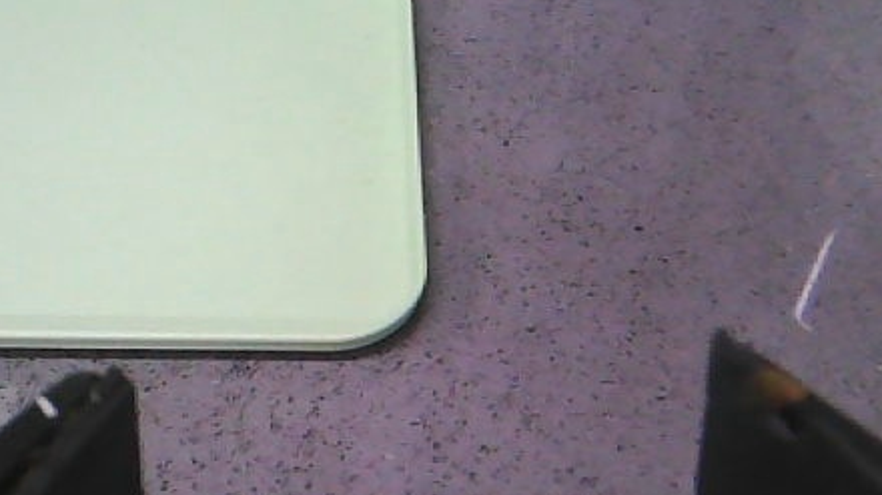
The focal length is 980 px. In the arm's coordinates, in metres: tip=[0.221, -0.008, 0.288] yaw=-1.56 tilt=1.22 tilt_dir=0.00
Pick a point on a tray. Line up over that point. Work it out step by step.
Tray: pixel (43, 139)
Going straight down, the gripper lands: below the image
Offset right in the image ≈ -0.147 m
Offset up in the image ≈ 0.252 m
Image right, in the arm's axes = (cos(yaw), sin(yaw)) = (cos(-1.56), sin(-1.56)) = (0.011, -1.000)
Image up, in the arm's axes = (-sin(yaw), cos(yaw)) = (1.000, 0.011)
Move = offset right · image right + offset up · image up = -0.147 · (0.011, -1.000) + 0.252 · (1.000, 0.011) = (0.250, 0.150) m
Target = tip + move = (0.221, -0.008) + (0.250, 0.150) = (0.471, 0.142) m
Distance to move = √(0.250² + 0.150²) = 0.292 m
Already lined up (within 0.02 m)? 0.292 ≥ 0.02, so no
